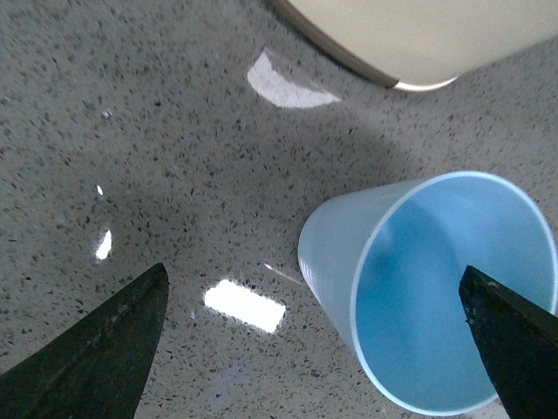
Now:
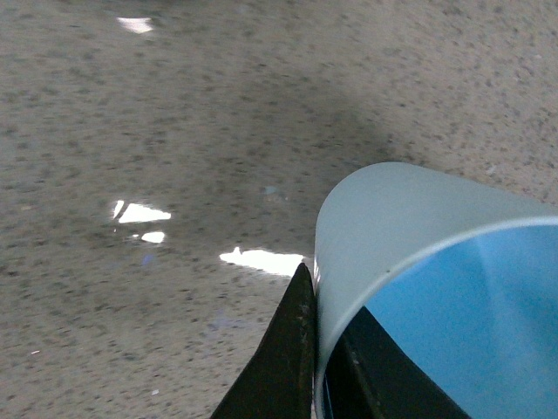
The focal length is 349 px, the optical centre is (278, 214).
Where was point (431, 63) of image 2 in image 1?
out of view
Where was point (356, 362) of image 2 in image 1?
on the gripper
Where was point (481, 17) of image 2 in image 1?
out of view
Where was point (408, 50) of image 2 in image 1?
[548, 162]
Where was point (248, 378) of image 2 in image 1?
on the gripper
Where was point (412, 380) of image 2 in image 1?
on the gripper
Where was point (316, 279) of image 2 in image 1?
on the gripper
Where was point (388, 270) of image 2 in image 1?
moved
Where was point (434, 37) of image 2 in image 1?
out of view
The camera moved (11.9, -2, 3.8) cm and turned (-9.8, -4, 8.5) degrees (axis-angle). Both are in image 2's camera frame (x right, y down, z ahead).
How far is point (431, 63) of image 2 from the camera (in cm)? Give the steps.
In image 1: out of view, so can't triangulate
Depth by eye ~ 16.4 cm
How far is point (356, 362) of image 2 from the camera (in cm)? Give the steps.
In image 1: it moves with the camera, so can't triangulate
Depth by eye ~ 6.4 cm
